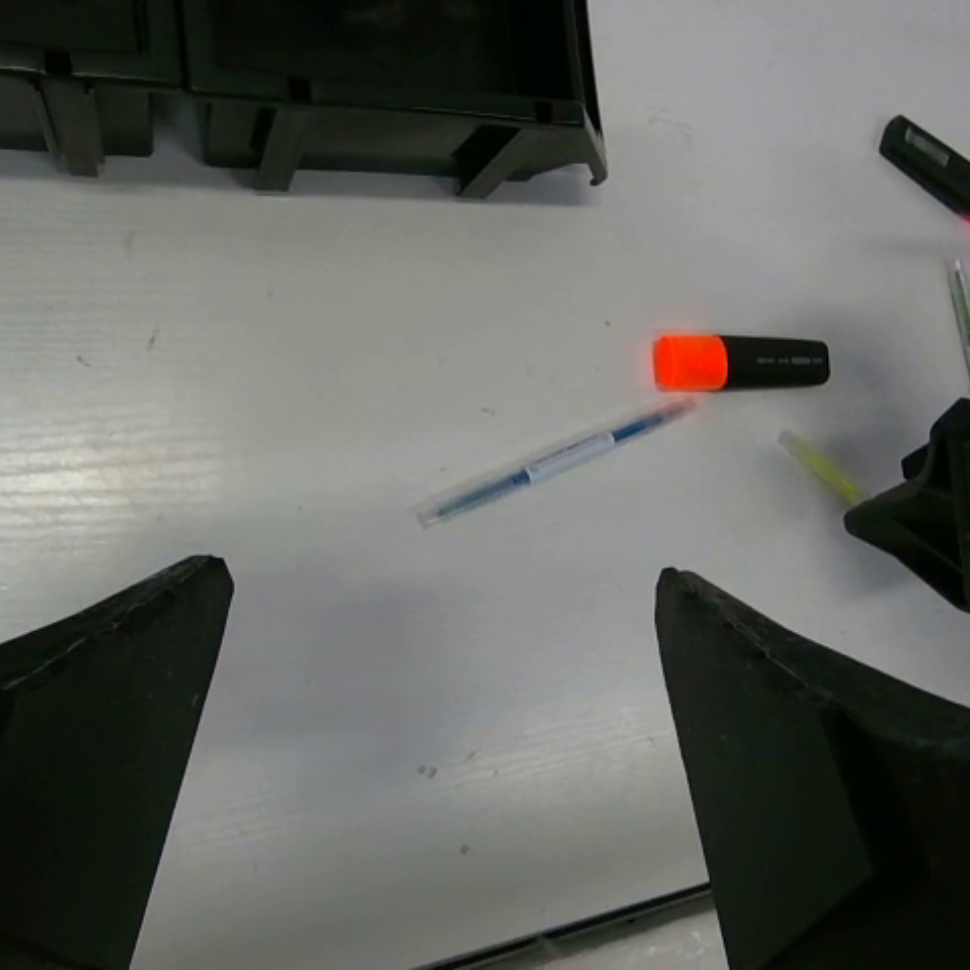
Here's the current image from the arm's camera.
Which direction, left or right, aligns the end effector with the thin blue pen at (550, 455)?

Right

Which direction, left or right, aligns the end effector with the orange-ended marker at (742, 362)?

Right

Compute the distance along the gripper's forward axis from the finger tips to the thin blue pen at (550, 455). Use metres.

0.167m

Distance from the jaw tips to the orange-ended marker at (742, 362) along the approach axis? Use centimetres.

21.9cm

